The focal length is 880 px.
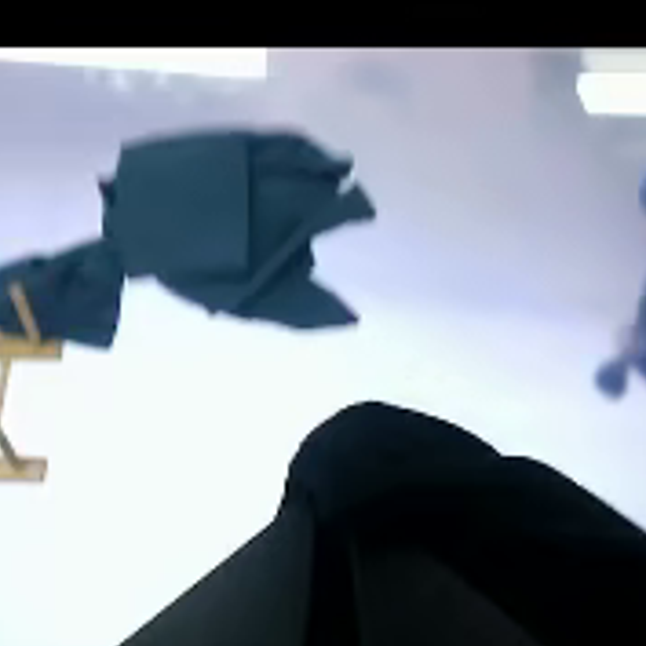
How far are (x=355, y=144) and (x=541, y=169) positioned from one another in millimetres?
164

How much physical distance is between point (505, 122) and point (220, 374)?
0.354m

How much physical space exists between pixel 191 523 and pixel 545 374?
0.291 meters

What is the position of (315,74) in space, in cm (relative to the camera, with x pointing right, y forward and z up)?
(-0.7, 80.5, 22.4)

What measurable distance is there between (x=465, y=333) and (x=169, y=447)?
244mm

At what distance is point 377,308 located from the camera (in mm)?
691

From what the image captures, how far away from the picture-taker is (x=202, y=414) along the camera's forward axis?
2.081ft

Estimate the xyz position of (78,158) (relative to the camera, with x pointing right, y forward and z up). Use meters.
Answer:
(-0.203, 0.736, 0.136)

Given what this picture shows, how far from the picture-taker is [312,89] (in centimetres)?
79.5

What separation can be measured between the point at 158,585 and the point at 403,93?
481mm

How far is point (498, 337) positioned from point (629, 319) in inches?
4.36

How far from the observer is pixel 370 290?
699mm

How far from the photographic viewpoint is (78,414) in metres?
0.625

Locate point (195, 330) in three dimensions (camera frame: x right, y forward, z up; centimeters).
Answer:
(-9.7, 66.7, -0.6)

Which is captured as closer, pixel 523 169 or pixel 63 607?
pixel 63 607

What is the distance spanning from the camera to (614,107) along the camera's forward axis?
2.675 ft

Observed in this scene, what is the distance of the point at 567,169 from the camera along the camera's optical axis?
0.775m

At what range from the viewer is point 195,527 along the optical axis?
0.593m

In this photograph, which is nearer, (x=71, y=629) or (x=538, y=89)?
(x=71, y=629)

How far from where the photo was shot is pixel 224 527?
0.595 m
